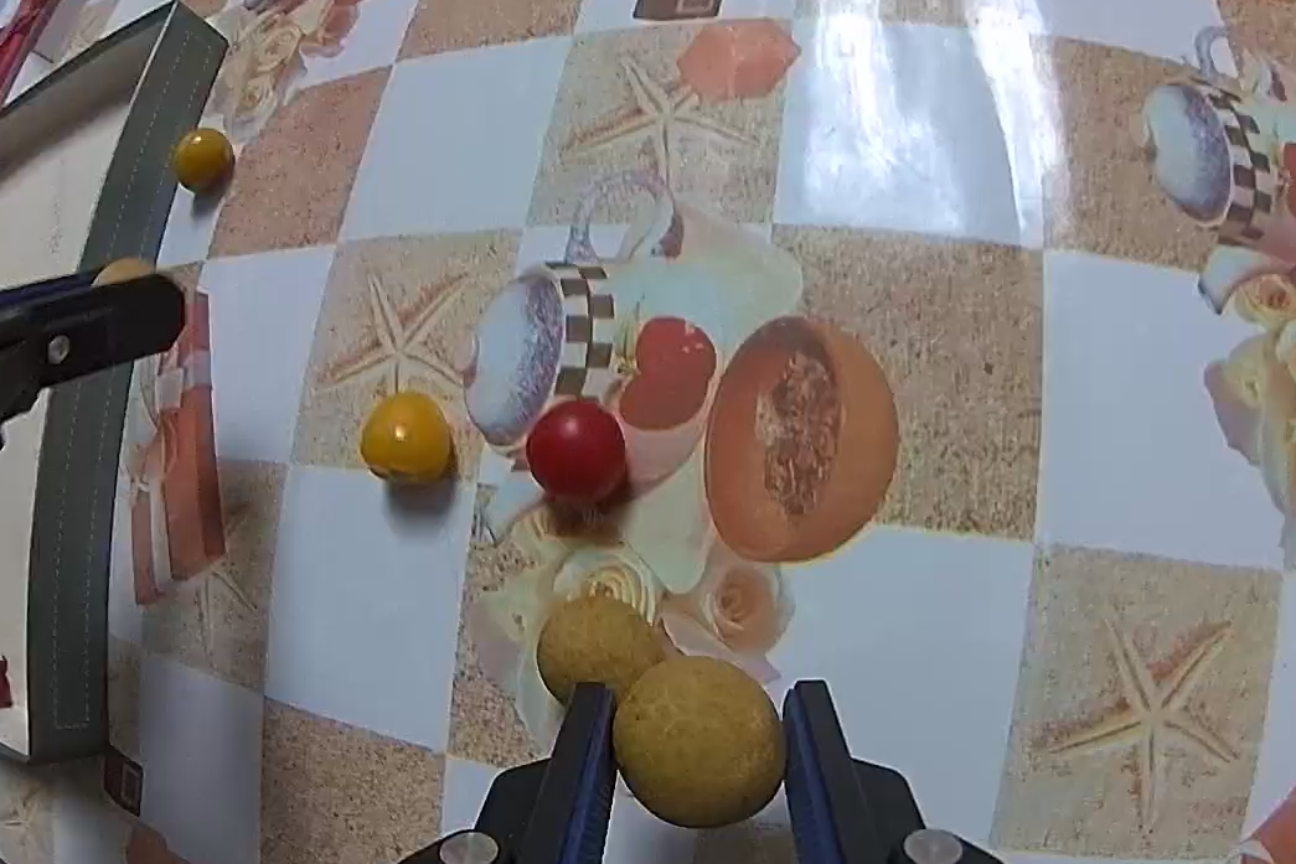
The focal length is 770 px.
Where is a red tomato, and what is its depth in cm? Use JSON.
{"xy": [573, 449], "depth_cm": 15.5}
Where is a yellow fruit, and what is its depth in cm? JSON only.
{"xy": [407, 438], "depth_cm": 16.7}
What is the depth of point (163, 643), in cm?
20.0
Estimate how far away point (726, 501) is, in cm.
16.4
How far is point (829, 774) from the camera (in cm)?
9.0
